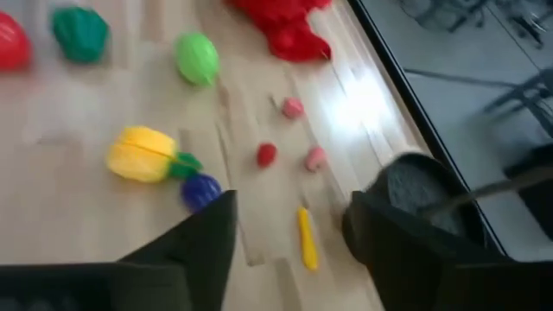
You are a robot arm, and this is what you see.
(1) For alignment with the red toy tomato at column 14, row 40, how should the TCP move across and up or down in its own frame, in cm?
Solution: 24.2 centimeters to the left, 6.3 centimeters up.
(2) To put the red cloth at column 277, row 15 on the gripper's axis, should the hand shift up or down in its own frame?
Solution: Up.
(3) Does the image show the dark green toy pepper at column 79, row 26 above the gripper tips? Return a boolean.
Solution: True.
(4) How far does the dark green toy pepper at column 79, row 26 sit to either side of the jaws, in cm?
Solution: 20.3 centimeters to the left.
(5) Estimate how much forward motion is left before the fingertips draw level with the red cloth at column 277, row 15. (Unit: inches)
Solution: 14.0 inches.
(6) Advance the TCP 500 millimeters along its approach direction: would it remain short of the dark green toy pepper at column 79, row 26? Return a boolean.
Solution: False
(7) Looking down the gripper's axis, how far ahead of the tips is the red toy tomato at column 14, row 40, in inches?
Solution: 6.7 inches.
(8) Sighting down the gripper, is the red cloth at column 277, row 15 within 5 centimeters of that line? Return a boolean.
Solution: False
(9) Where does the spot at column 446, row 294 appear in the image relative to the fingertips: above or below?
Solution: Below.
